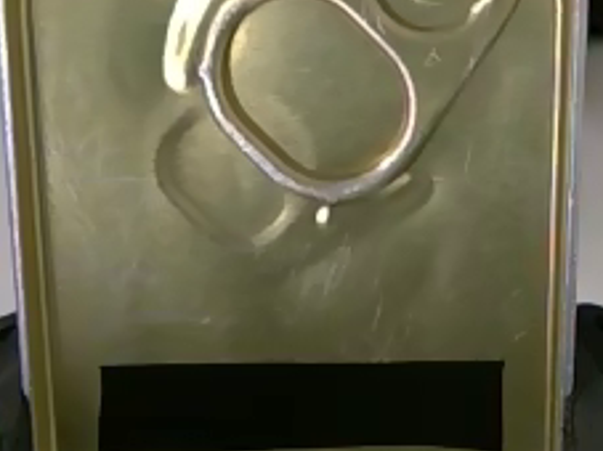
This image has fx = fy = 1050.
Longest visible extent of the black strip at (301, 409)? ~3.9cm
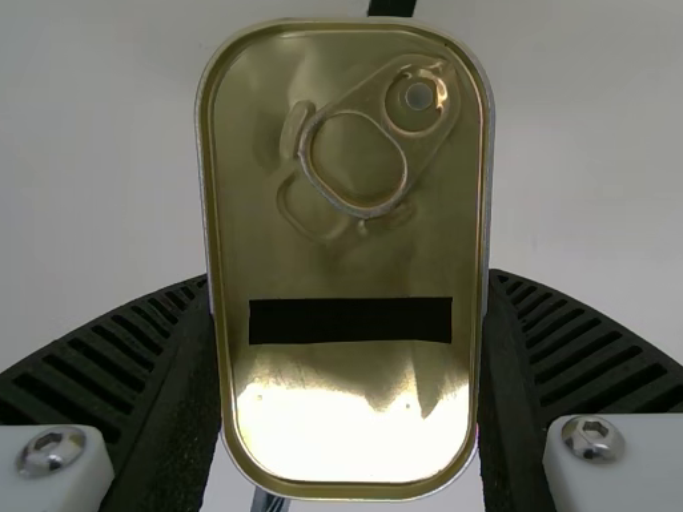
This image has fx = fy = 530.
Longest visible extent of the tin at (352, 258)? ~9.3cm
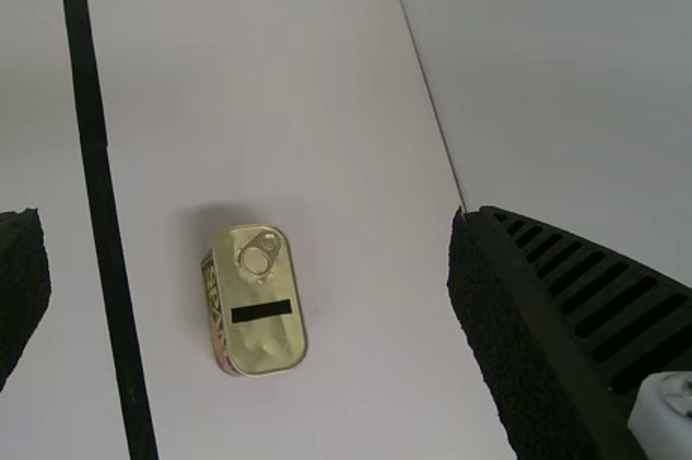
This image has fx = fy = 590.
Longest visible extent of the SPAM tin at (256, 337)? ~9.9cm
